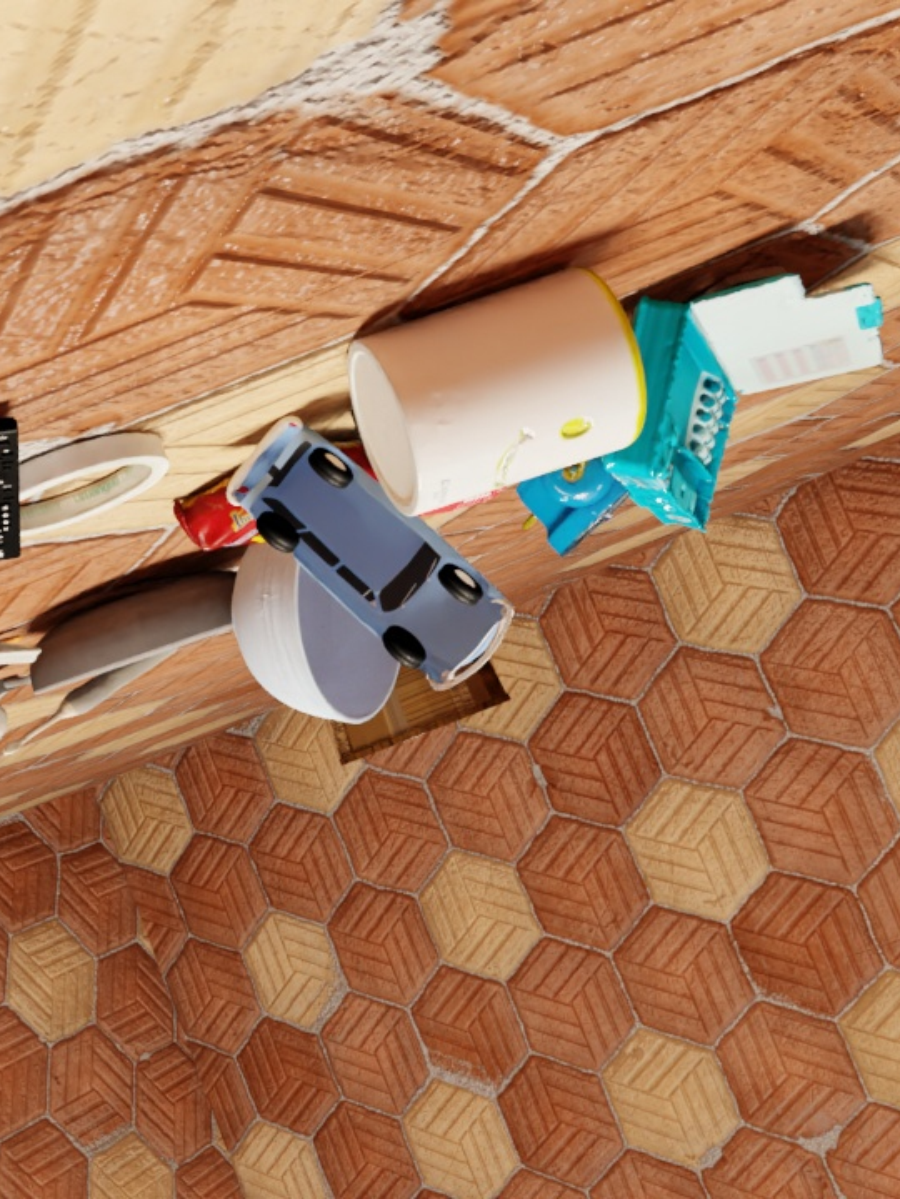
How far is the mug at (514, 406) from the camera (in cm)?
66.3
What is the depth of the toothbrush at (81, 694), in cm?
117.6
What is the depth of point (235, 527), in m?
0.842
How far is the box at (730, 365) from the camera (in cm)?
85.8
